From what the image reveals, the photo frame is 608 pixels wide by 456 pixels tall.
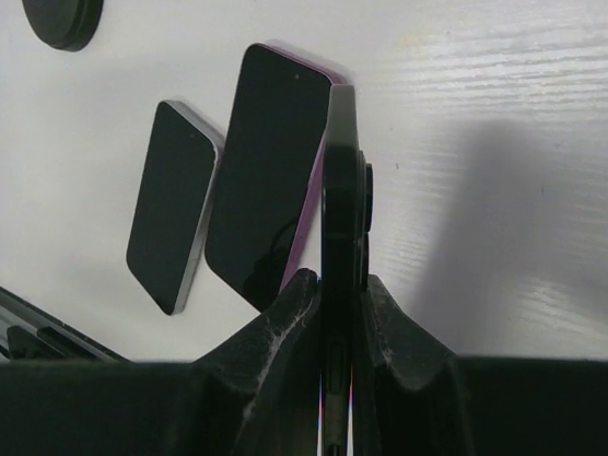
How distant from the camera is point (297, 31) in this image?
24.6cm

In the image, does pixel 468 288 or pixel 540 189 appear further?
pixel 468 288

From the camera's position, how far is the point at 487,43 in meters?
0.184

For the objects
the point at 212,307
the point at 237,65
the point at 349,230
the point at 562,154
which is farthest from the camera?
the point at 212,307

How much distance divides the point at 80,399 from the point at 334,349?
81 mm

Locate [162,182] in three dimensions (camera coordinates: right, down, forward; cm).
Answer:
(-9.7, -3.2, 33.6)

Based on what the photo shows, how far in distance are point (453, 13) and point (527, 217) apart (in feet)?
0.298

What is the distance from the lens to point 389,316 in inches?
3.87

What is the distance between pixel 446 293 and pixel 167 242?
0.685 feet

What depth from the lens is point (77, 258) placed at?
1.531 feet

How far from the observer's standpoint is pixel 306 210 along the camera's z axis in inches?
10.00

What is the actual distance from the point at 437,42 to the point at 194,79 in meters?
0.170

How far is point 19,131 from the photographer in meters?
0.509

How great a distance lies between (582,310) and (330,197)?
137 millimetres

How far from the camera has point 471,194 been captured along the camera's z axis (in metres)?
0.199

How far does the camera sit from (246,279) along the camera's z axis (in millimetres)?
296

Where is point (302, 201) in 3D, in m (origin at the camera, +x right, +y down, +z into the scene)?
(0.000, -0.014, 0.253)

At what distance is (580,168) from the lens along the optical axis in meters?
0.169

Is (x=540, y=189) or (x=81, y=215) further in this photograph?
(x=81, y=215)

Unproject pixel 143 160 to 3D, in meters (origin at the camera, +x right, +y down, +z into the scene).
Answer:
(-0.118, -0.051, 0.362)

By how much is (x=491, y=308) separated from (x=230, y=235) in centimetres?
16.3

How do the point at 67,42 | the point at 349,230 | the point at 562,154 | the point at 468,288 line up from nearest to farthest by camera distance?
the point at 349,230 → the point at 562,154 → the point at 468,288 → the point at 67,42

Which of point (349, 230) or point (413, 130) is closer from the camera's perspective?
point (349, 230)
